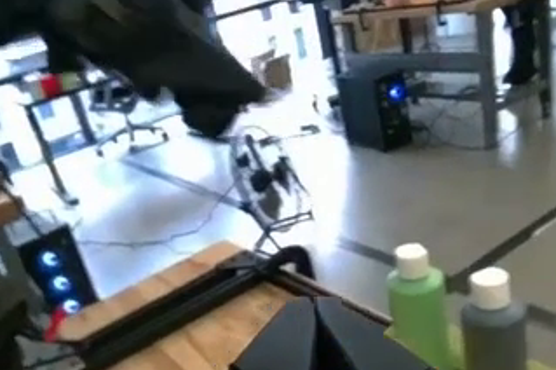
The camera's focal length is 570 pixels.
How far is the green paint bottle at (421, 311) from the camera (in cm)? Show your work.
Real span ≈ 4.7 cm
Opposite edges: (391, 315), (445, 309)
Span in the image = √((445 − 391)² + (315 − 309)²) = 54 px
Distance = focal length × real span ÷ span in the image = 570 × 4.7 ÷ 54 = 49.6 cm
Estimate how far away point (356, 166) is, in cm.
352.1
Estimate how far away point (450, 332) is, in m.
0.558
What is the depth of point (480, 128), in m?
3.478
